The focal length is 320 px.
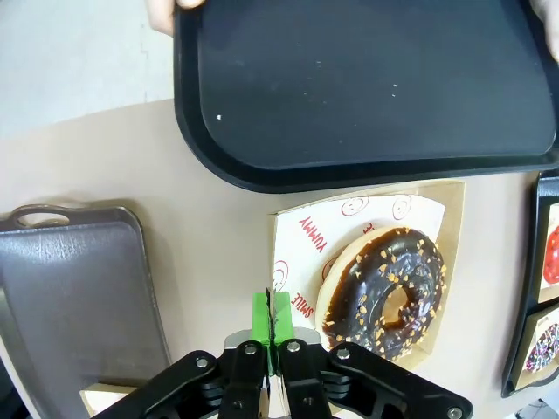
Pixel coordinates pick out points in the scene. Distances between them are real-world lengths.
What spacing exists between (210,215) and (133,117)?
0.138m

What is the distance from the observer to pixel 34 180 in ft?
1.006

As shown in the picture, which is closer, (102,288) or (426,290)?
(426,290)

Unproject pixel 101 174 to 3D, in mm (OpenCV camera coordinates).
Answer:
(-196, -44, 312)

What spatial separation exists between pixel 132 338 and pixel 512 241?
0.512 m

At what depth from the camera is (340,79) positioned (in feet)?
0.612

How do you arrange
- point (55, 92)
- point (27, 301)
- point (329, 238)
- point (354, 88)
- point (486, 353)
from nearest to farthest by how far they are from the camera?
point (329, 238)
point (354, 88)
point (55, 92)
point (27, 301)
point (486, 353)

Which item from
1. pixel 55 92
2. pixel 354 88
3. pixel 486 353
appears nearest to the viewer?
pixel 354 88

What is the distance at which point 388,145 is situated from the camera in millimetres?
197

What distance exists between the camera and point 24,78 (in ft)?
0.943

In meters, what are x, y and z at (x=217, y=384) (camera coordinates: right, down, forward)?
(-0.021, 0.058, 0.095)

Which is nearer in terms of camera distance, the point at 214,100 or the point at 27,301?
the point at 214,100

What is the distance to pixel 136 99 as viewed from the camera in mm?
304

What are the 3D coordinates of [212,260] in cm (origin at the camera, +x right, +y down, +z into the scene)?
(-7.1, 5.0, 33.2)

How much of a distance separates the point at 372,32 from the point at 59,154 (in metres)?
0.347

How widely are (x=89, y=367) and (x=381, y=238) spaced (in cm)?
40.9

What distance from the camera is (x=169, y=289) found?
33.4 cm

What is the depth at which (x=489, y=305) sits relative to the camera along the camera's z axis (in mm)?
363

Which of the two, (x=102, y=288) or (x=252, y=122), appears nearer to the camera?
(x=252, y=122)

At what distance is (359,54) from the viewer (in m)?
0.185

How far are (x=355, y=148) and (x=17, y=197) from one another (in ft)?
1.320

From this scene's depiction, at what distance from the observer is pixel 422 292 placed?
0.575 feet

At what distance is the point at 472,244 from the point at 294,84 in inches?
12.20
